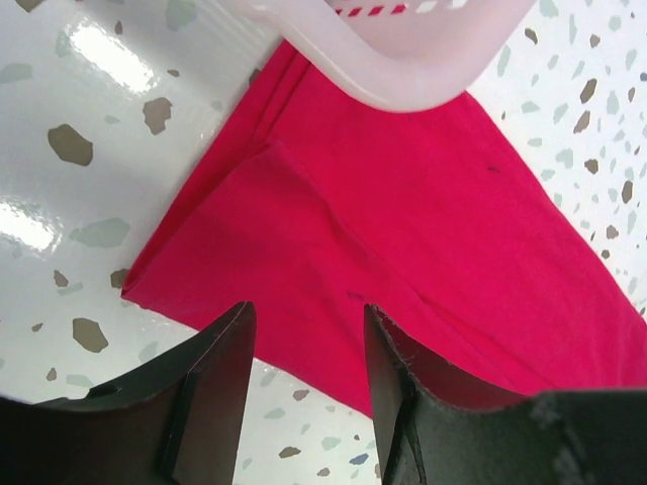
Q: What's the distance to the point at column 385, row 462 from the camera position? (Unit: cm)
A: 9.6 cm
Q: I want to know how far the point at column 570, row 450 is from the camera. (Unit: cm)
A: 3.1 cm
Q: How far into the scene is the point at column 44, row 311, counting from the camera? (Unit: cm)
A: 18.4 cm
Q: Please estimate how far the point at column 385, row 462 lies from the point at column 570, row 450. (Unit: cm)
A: 7.5 cm
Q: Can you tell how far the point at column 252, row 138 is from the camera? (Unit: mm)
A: 197 mm
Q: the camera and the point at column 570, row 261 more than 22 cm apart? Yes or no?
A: Yes
